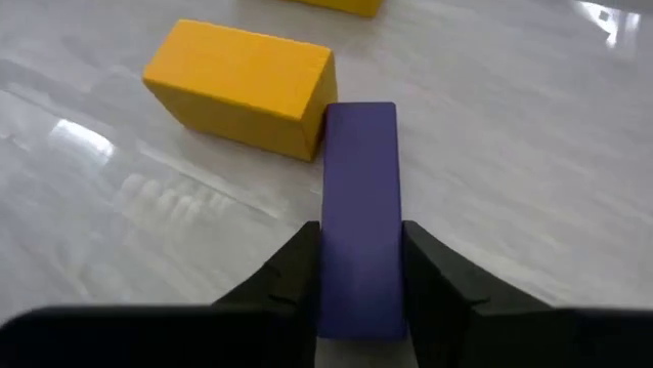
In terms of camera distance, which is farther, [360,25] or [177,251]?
[360,25]

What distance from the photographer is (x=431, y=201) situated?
109 mm

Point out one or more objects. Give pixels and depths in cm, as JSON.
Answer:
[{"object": "yellow block", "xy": [240, 85], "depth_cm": 9.2}, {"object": "long purple block", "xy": [359, 194], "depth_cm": 9.5}]

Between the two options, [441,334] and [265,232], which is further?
[265,232]

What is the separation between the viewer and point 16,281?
107 mm

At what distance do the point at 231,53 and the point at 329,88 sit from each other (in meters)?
0.030

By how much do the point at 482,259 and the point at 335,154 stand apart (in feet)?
0.181

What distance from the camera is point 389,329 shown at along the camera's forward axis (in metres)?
0.083

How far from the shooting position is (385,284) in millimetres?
87

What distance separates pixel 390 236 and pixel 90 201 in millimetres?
102

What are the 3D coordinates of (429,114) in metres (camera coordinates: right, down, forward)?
(0.037, -0.025, 0.120)

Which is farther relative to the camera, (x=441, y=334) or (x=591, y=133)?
(x=591, y=133)

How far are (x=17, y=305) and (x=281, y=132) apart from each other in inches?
3.93

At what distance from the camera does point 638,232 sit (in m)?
0.102

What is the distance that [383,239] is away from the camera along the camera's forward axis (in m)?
0.091

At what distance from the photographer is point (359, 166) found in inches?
3.81

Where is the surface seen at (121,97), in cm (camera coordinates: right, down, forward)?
(-8.0, -3.3, 13.0)

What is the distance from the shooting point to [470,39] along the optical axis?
12.9cm
